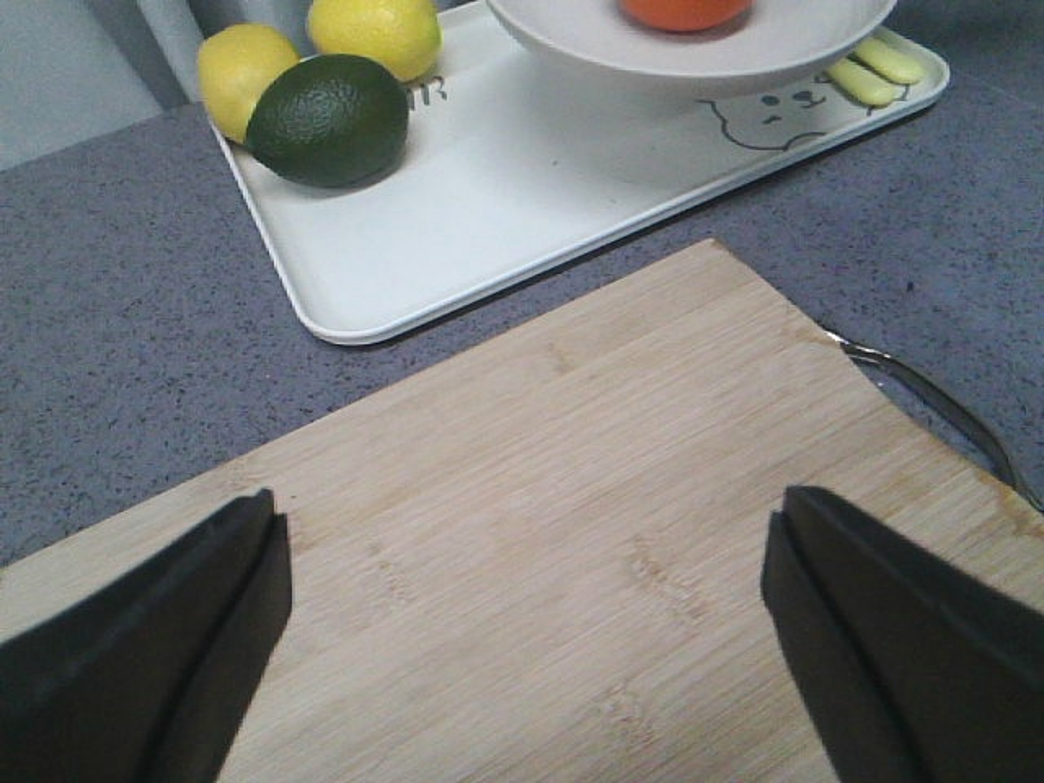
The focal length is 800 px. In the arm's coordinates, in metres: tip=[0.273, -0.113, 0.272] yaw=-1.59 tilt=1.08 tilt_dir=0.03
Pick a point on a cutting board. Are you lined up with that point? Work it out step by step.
Cutting board: at (527, 526)
Going straight down, the gripper lands: below the image
Error right in the image ≈ -0.005 m
Error up in the image ≈ 0.089 m
Image right, in the arm's axes = (cos(yaw), sin(yaw)) = (cos(-1.59), sin(-1.59)) = (-0.019, -1.000)
Image up, in the arm's axes = (-sin(yaw), cos(yaw)) = (1.000, -0.019)
Move = error right × image right + error up × image up = -0.005 × (-0.019, -1.000) + 0.089 × (1.000, -0.019) = (0.089, 0.003) m
Target = tip + move = (0.273, -0.113) + (0.089, 0.003) = (0.362, -0.110) m
Length of the move = √(0.089² + 0.003²) = 0.089 m
Lined up (within 0.02 m)? 0.089 ≥ 0.02, so no
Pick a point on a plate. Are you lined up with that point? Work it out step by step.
Plate: at (780, 41)
Going straight down, the gripper lands: below the image
Error right in the image ≈ 0.119 m
Error up in the image ≈ 0.321 m
Image right, in the arm's axes = (cos(yaw), sin(yaw)) = (cos(-1.59), sin(-1.59)) = (-0.019, -1.000)
Image up, in the arm's axes = (-sin(yaw), cos(yaw)) = (1.000, -0.019)
Move = error right × image right + error up × image up = 0.119 × (-0.019, -1.000) + 0.321 × (1.000, -0.019) = (0.319, -0.125) m
Target = tip + move = (0.273, -0.113) + (0.319, -0.125) = (0.592, -0.238) m
Length of the move = √(0.319² + (-0.125)²) = 0.343 m
Lined up (within 0.02 m)? 0.343 ≥ 0.02, so no
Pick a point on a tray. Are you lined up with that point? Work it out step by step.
Tray: at (534, 163)
Going straight down, the gripper lands: below the image
Error right in the image ≈ -0.002 m
Error up in the image ≈ 0.317 m
Image right, in the arm's axes = (cos(yaw), sin(yaw)) = (cos(-1.59), sin(-1.59)) = (-0.019, -1.000)
Image up, in the arm's axes = (-sin(yaw), cos(yaw)) = (1.000, -0.019)
Move = error right × image right + error up × image up = -0.002 × (-0.019, -1.000) + 0.317 × (1.000, -0.019) = (0.317, -0.004) m
Target = tip + move = (0.273, -0.113) + (0.317, -0.004) = (0.590, -0.117) m
Length of the move = √(0.317² + (-0.004)²) = 0.317 m
Lined up (within 0.02 m)? 0.317 ≥ 0.02, so no
